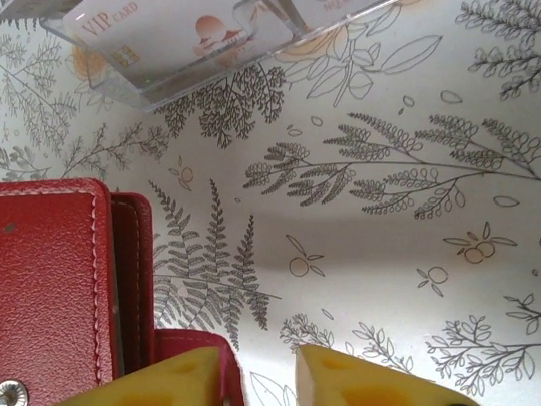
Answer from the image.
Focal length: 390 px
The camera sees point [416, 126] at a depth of 13.5 centimetres.
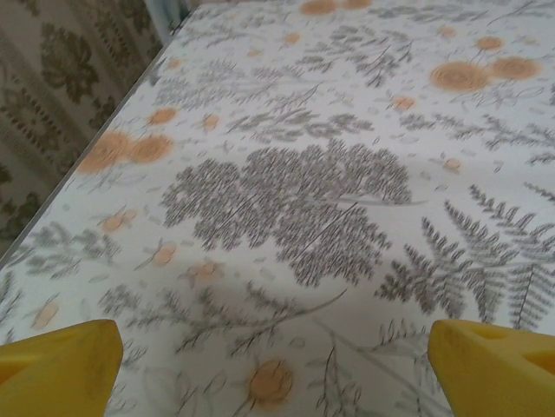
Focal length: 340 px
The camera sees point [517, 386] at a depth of 6.9 centimetres.
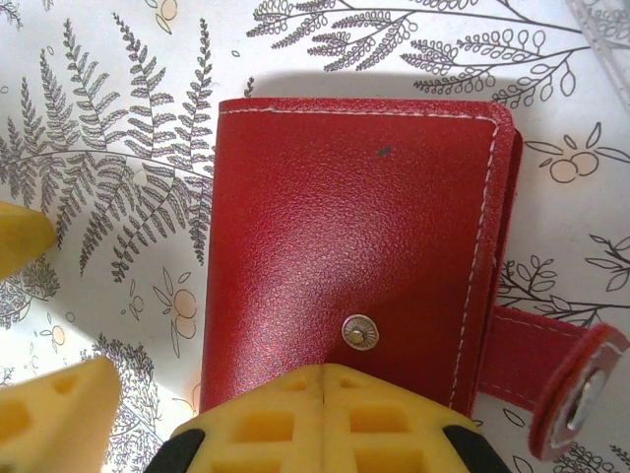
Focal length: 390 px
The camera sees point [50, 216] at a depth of 16.7 centimetres.
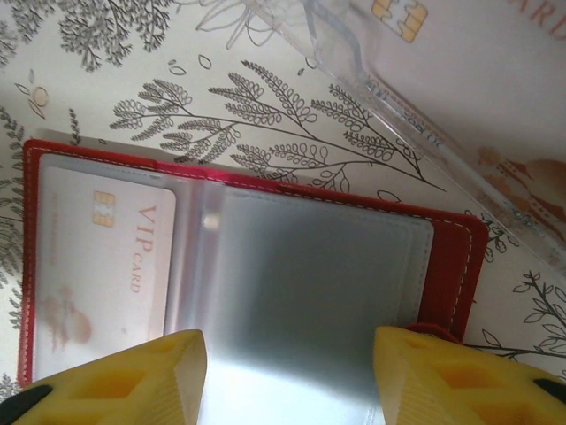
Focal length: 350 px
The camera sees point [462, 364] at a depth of 7.1 centimetres.
